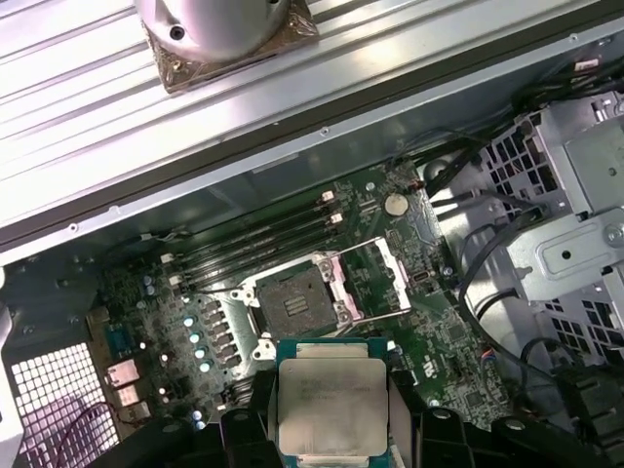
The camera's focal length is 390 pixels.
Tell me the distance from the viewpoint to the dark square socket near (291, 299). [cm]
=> The camera is 33.5 centimetres from the dark square socket near (291, 299).
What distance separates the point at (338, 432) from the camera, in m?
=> The depth is 0.151 metres.
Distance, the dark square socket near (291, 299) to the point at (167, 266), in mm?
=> approx 109 millimetres
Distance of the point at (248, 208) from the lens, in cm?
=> Somewhere near 33.8 centimetres.
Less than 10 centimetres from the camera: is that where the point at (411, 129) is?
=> No
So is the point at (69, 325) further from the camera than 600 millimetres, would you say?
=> No
